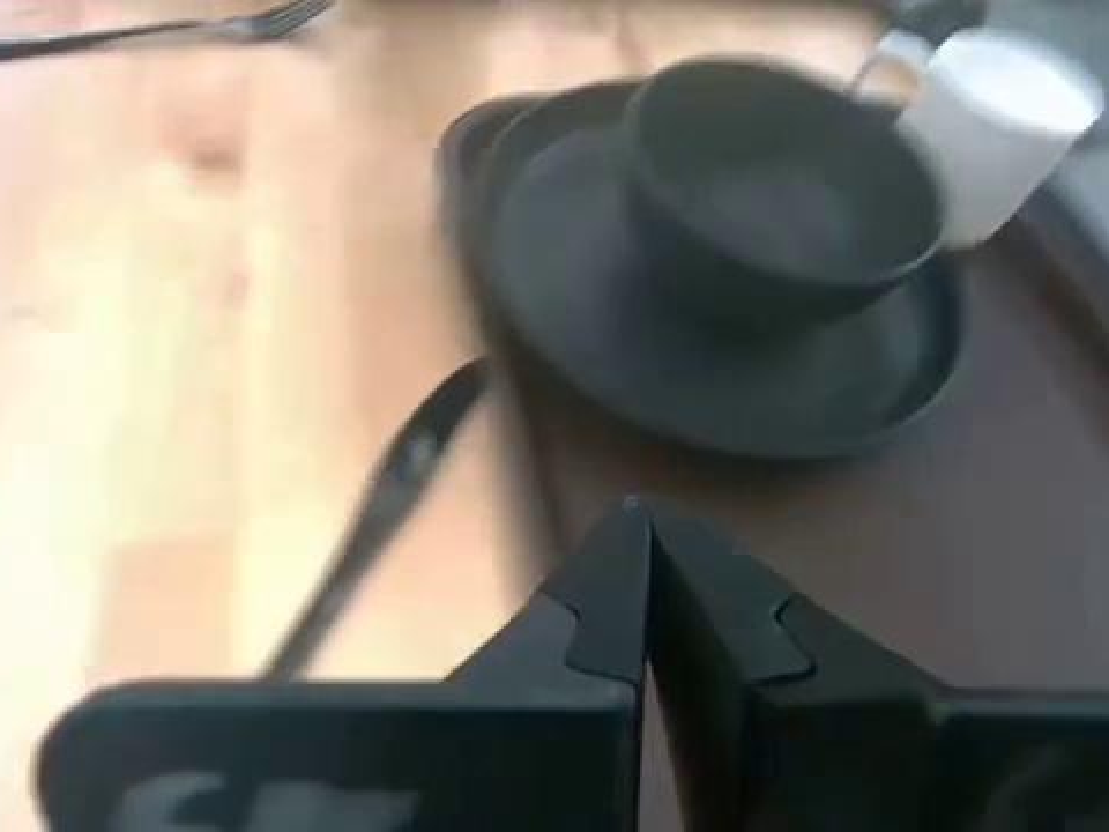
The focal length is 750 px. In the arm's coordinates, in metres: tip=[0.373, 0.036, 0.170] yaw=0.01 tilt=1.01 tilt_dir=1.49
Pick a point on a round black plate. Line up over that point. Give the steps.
Round black plate: pixel (805, 396)
Going straight down, the gripper lands at: (512, 788)
Gap right in the image: about 0.131 m
Gap up in the image: about 0.172 m
Image right, in the arm's axes = (cos(yaw), sin(yaw)) = (cos(0.01), sin(0.01)) = (1.000, 0.010)
Image up, in the arm's axes = (-sin(yaw), cos(yaw)) = (-0.010, 1.000)
Move = gap right * image right + gap up * image up = 0.131 * (1.000, 0.010) + 0.172 * (-0.010, 1.000) = (0.129, 0.173) m
Target = tip + move = (0.373, 0.036) + (0.129, 0.173) = (0.502, 0.209) m
Distance to move = sqrt(0.129^2 + 0.173^2) = 0.216 m
Lined up before moving (within 0.02 m)? 0.216 >= 0.02, so no
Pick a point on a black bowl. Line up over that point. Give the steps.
Black bowl: pixel (784, 186)
Going straight down, the gripper lands at: (512, 788)
Gap right in the image: about 0.125 m
Gap up in the image: about 0.280 m
Image right, in the arm's axes = (cos(yaw), sin(yaw)) = (cos(0.01), sin(0.01)) = (1.000, 0.010)
Image up, in the arm's axes = (-sin(yaw), cos(yaw)) = (-0.010, 1.000)
Move = gap right * image right + gap up * image up = 0.125 * (1.000, 0.010) + 0.280 * (-0.010, 1.000) = (0.122, 0.281) m
Target = tip + move = (0.373, 0.036) + (0.122, 0.281) = (0.495, 0.317) m
Distance to move = sqrt(0.122^2 + 0.281^2) = 0.306 m
Lined up before moving (within 0.02 m)? 0.306 >= 0.02, so no
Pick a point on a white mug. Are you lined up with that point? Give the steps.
White mug: pixel (1006, 105)
Going straight down, the gripper lands at: (512, 788)
Gap right in the image: about 0.231 m
Gap up in the image: about 0.306 m
Image right, in the arm's axes = (cos(yaw), sin(yaw)) = (cos(0.01), sin(0.01)) = (1.000, 0.010)
Image up, in the arm's axes = (-sin(yaw), cos(yaw)) = (-0.010, 1.000)
Move = gap right * image right + gap up * image up = 0.231 * (1.000, 0.010) + 0.306 * (-0.010, 1.000) = (0.228, 0.308) m
Target = tip + move = (0.373, 0.036) + (0.228, 0.308) = (0.601, 0.344) m
Distance to move = sqrt(0.228^2 + 0.308^2) = 0.383 m
Lined up (within 0.02 m)? 0.383 >= 0.02, so no
